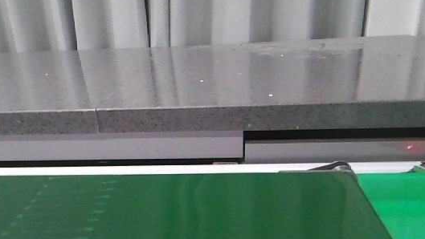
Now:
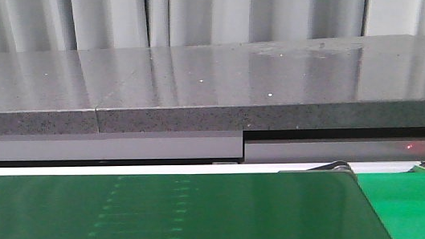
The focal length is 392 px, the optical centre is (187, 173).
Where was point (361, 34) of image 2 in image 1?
[362, 35]
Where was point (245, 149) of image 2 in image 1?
[245, 149]
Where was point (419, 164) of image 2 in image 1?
[420, 164]
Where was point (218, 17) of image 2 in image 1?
[218, 17]
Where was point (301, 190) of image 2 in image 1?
[301, 190]
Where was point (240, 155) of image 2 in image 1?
[240, 156]
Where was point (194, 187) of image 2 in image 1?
[194, 187]
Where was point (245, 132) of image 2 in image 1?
[245, 132]
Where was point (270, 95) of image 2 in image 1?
[270, 95]
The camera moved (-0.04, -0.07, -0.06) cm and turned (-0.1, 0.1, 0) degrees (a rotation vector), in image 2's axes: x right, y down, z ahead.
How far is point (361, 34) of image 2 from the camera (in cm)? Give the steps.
Same point in image 1: (362, 35)
Lens distortion: small
Corrected for the turn = (362, 35) rotated by (0.1, -0.1, 0) degrees = (361, 34)
Parallax in x = 361 - 361 = 0 px, too small to triangulate
Estimated depth ≈ 114.1 cm
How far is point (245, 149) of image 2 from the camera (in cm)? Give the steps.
Same point in image 1: (245, 149)
Lens distortion: small
Corrected for the turn = (245, 149) rotated by (0.1, -0.1, 0) degrees = (244, 148)
Parallax in x = 244 - 245 = -1 px, too small to triangulate
Estimated depth ≈ 61.9 cm
